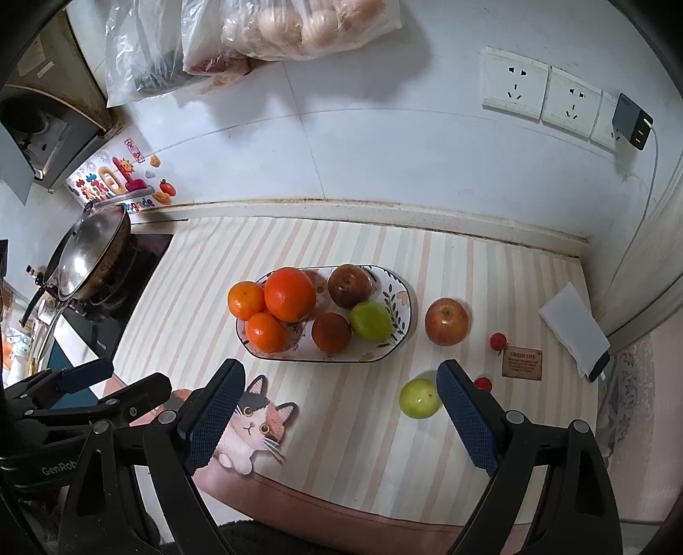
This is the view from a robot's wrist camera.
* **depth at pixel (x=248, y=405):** 0.365 m
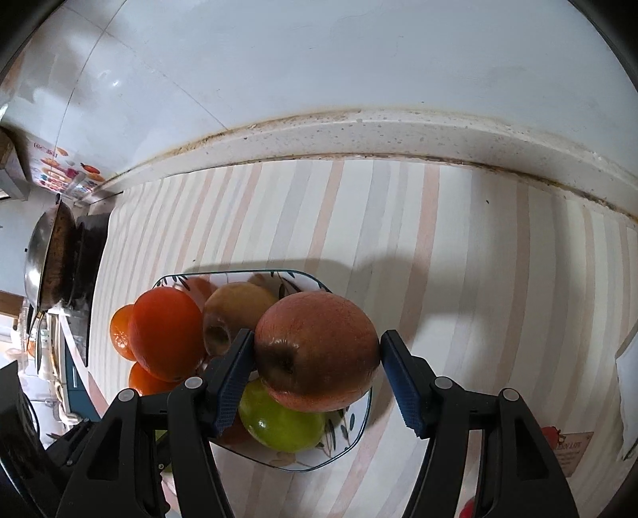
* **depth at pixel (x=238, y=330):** 0.140 m
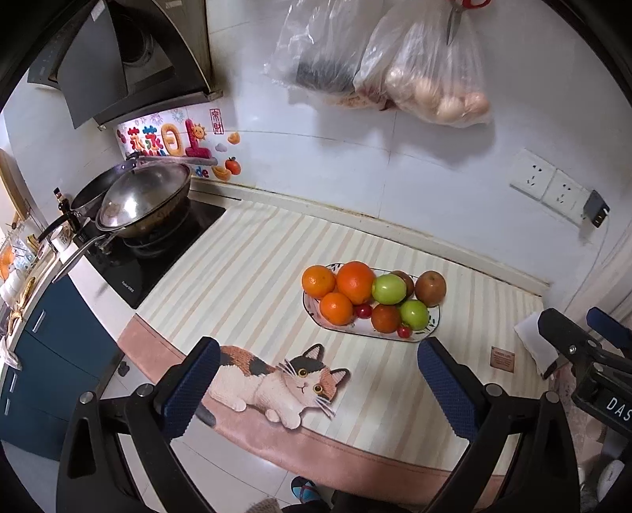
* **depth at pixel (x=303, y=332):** 0.451 m
